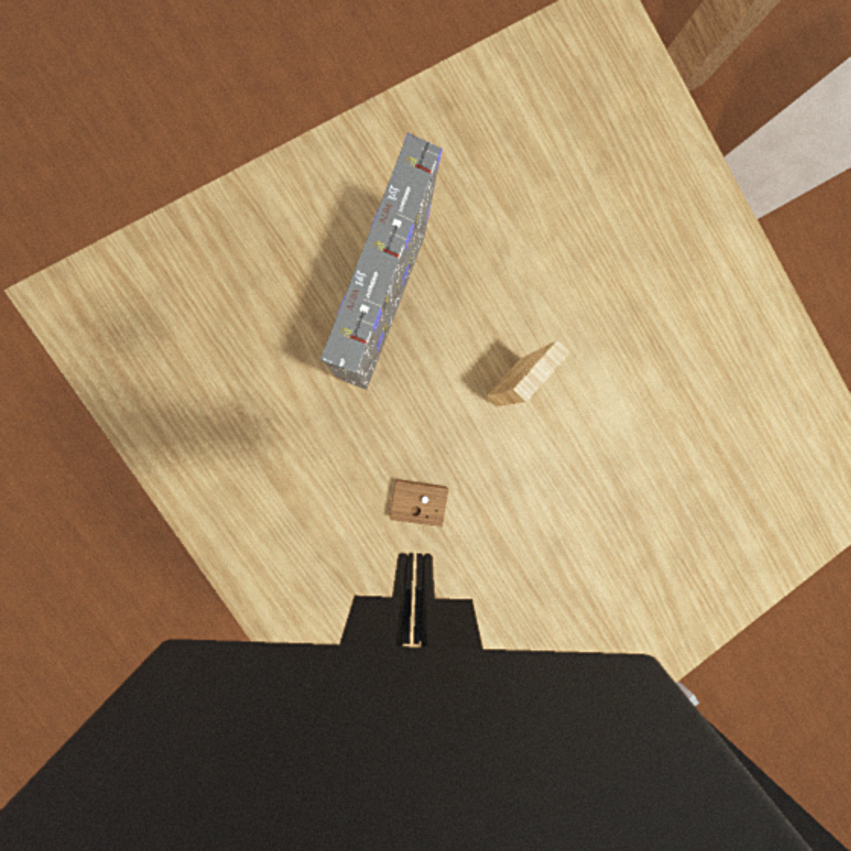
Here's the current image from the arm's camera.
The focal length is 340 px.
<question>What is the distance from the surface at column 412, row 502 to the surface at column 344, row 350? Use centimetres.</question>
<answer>23 centimeters</answer>
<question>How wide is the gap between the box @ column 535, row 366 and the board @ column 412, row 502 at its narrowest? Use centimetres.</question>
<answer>13 centimeters</answer>
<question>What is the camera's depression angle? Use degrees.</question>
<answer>84°</answer>
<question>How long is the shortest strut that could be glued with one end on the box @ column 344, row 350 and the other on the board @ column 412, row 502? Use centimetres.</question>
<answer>13 centimeters</answer>
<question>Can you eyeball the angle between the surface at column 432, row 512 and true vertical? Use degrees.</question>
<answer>89°</answer>
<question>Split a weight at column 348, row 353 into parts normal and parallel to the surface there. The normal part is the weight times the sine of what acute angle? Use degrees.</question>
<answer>90°</answer>
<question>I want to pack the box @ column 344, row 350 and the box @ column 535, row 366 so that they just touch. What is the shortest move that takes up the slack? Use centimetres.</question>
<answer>16 centimeters</answer>
